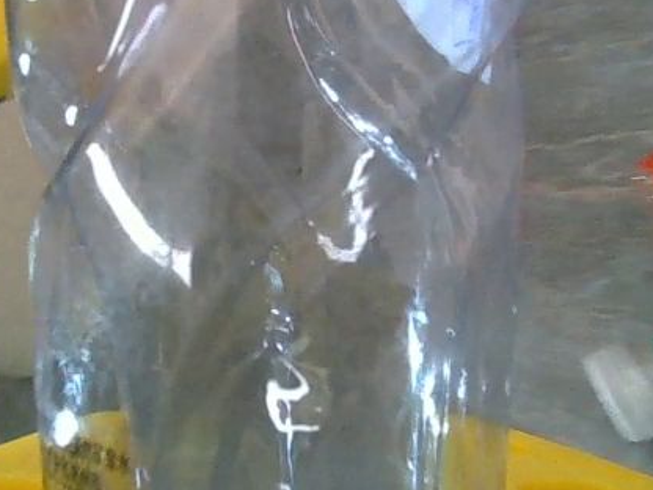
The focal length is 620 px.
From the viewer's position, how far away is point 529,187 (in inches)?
14.85

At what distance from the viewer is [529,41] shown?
1.405 feet

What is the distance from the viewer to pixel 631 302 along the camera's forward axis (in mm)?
320

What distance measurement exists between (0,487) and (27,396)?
0.522 meters

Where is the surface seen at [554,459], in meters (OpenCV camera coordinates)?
(0.028, 0.026, 0.078)

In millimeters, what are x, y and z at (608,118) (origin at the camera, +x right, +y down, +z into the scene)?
(168, -76, 372)

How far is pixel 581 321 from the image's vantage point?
0.328m

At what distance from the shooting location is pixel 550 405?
317 millimetres

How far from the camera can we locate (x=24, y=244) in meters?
0.434

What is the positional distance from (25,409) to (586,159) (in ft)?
1.578

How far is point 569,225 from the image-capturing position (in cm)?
35.4

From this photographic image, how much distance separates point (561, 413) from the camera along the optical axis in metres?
0.313

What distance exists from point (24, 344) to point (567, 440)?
397 millimetres

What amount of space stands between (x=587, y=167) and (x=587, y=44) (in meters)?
0.095
